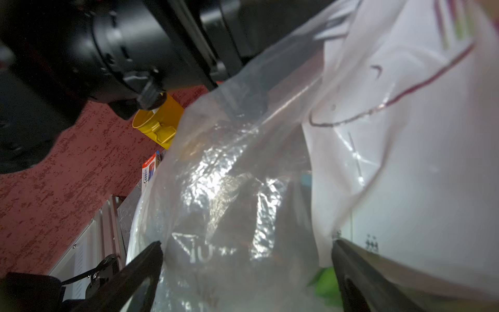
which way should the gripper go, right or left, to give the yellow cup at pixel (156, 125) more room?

Right.

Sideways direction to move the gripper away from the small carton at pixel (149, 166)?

Right.

